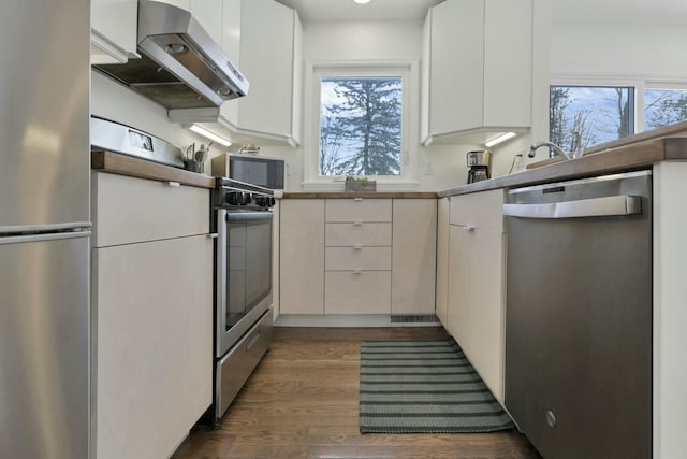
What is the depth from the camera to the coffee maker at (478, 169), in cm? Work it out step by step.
Opposite edges: (478, 150), (478, 181)
Real size across the line of sight ≈ 23.2 cm
Size in the image = 181 − 150 = 31 px
Focal length ≈ 380 px
Distance from the camera = focal length × real size / size in the image = 380 × 23.2 / 31 = 284.4 cm
